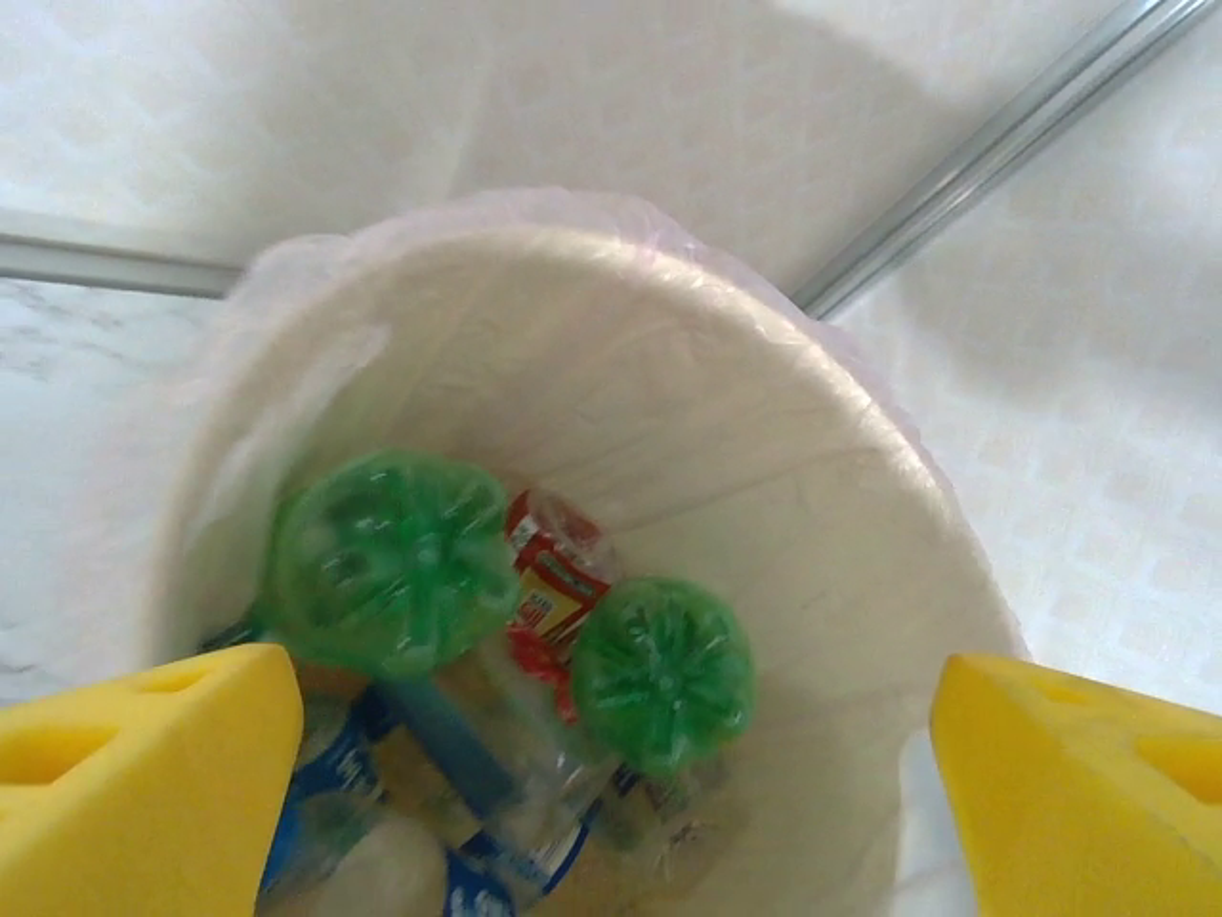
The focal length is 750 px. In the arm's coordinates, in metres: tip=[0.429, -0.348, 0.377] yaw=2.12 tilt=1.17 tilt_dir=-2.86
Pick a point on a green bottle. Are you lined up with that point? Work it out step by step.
Green bottle: at (388, 577)
Going straight down, the gripper lands at: (289, 832)
Error right in the picture ≈ -0.009 m (measured in the arm's xy plane; from this camera angle, the point appears right of the landing spot)
Error up in the picture ≈ 0.048 m
Picture right, in the arm's axes = (cos(yaw), sin(yaw)) = (cos(2.12), sin(2.12)) = (-0.522, 0.853)
Picture up, in the arm's axes = (-sin(yaw), cos(yaw)) = (-0.853, -0.522)
Move = error right * picture right + error up * picture up = -0.009 * (-0.522, 0.853) + 0.048 * (-0.853, -0.522) = (-0.036, -0.033) m
Target = tip + move = (0.429, -0.348) + (-0.036, -0.033) = (0.393, -0.381) m
Length of the move = sqrt((-0.036)^2 + (-0.033)^2) = 0.049 m
Lined up (within 0.02 m)? 0.049 >= 0.02, so no
